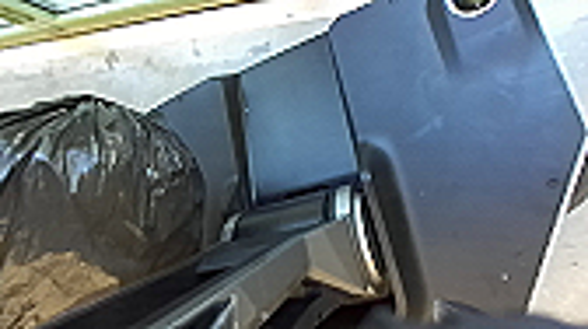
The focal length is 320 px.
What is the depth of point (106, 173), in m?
0.28
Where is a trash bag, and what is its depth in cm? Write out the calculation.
Location: (103, 183)
Opposite edges: (101, 99), (101, 267)
Size in the image = 267 - 99 = 168 px
Actual size ≈ 14.9 cm
Distance = focal length × actual size / size in the image = 320 × 14.9 / 168 = 28.4 cm
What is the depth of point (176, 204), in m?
0.33
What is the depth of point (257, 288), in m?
0.20
